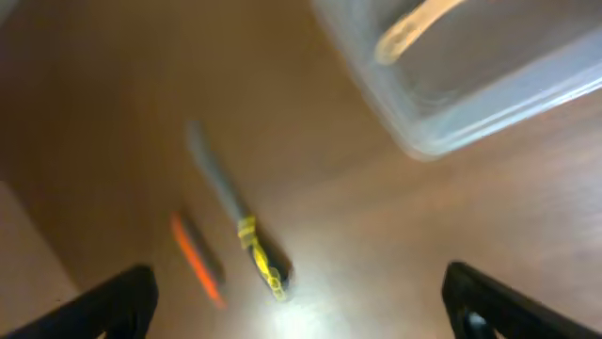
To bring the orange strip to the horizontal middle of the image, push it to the right.
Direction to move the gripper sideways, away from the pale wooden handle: left.
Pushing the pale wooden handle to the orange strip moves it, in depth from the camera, farther
